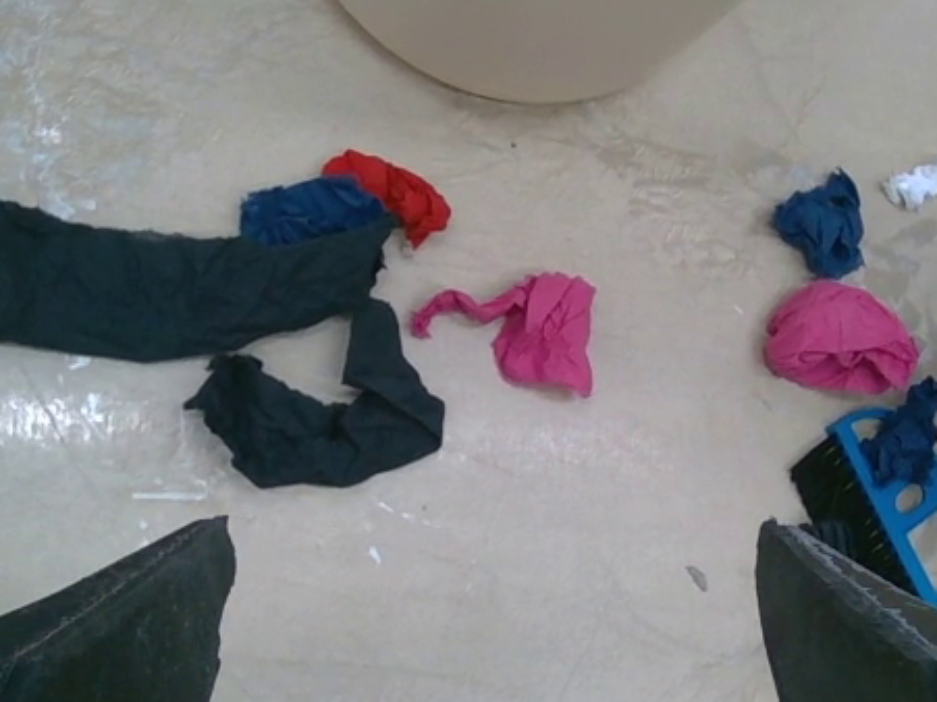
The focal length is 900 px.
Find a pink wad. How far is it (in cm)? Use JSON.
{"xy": [842, 349], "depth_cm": 40.9}
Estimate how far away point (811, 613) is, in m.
0.118
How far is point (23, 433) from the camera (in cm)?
32.4
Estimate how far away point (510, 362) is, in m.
0.383
